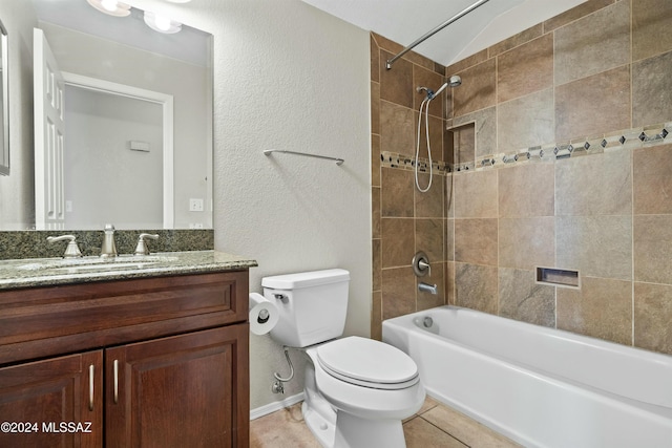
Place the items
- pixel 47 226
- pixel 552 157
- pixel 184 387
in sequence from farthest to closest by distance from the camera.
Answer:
pixel 552 157
pixel 47 226
pixel 184 387

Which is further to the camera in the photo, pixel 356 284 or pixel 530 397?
pixel 356 284

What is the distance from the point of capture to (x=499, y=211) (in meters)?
2.17

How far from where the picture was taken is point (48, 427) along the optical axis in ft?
2.58

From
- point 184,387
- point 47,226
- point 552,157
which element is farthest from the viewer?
point 552,157

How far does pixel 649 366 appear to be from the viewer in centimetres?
148

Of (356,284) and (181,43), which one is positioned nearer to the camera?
(181,43)

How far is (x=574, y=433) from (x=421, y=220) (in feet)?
4.61

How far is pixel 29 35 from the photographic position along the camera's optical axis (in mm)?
1190

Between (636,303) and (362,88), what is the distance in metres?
1.91

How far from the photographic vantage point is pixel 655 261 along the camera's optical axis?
1.55 metres

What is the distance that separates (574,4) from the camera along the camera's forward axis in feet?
5.94

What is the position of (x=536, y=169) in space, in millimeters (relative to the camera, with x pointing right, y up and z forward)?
(1250, 341, 1973)

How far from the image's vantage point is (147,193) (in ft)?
4.63

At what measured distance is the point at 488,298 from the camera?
7.29ft

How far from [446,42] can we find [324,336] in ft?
7.13

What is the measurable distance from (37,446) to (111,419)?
150 millimetres

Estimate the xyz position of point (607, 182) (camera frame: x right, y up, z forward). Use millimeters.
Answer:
(1459, 226, 1696)

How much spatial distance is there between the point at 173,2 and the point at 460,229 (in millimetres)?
2204

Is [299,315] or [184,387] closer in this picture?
[184,387]

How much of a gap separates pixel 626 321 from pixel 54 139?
9.05 feet

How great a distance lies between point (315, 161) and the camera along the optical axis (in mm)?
1829

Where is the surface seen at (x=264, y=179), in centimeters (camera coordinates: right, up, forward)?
(-38, 23, 165)
